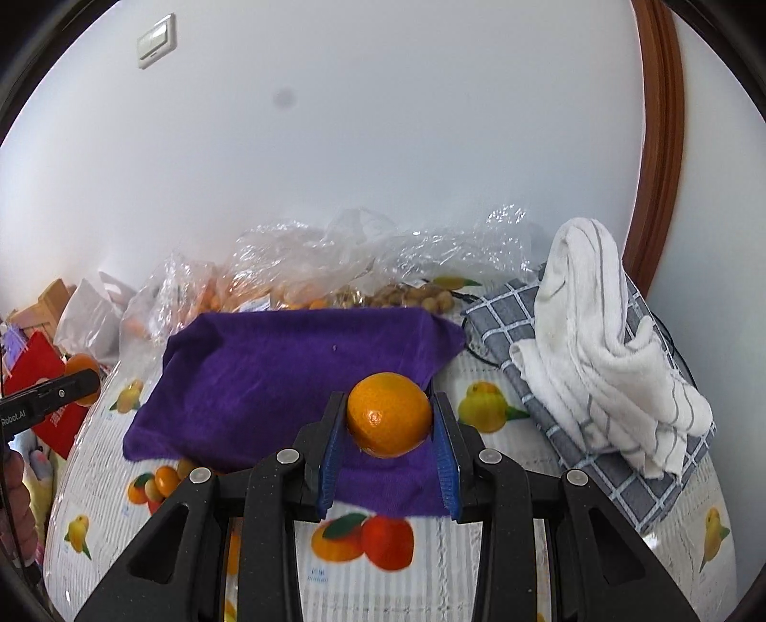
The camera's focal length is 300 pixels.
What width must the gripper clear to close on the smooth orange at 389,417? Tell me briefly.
Probably around 3.2 centimetres.
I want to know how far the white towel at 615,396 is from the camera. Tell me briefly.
The white towel at 615,396 sits about 19.0 centimetres away.
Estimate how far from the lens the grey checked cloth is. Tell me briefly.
The camera is 32.0 centimetres from the grey checked cloth.
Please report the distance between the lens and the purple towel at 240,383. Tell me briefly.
The depth is 31.9 centimetres.
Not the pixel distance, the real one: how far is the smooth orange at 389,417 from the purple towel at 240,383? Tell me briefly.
About 28.4 centimetres, straight-line.
